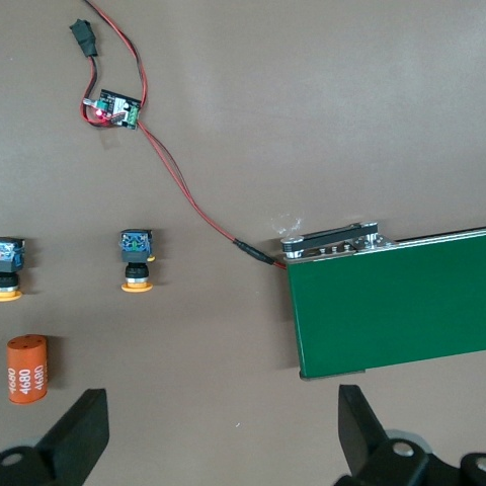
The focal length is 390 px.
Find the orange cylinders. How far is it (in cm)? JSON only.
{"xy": [23, 368], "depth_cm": 50.3}
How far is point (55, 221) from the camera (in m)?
0.51
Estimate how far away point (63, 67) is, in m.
0.46
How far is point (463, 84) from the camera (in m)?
0.48
